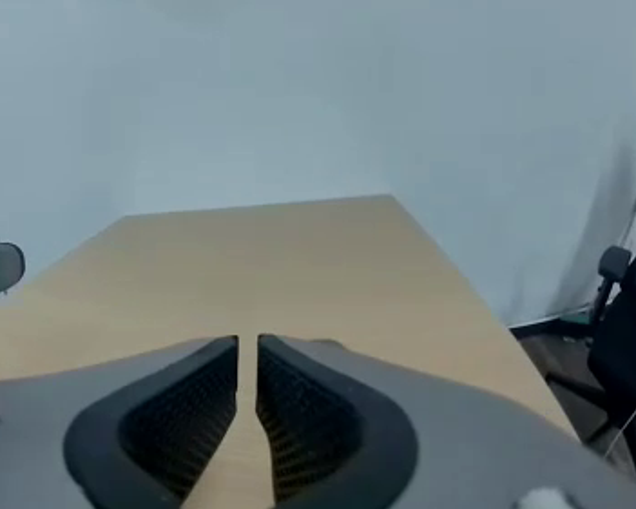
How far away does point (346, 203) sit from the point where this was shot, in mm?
Approximately 812mm.
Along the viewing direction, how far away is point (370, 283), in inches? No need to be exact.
Approximately 19in.
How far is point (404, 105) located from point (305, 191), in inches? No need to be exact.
Approximately 16in.
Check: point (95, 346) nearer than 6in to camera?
No.
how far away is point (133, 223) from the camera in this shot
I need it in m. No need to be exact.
Approximately 0.75m.
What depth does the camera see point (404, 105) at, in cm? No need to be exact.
Approximately 74cm.
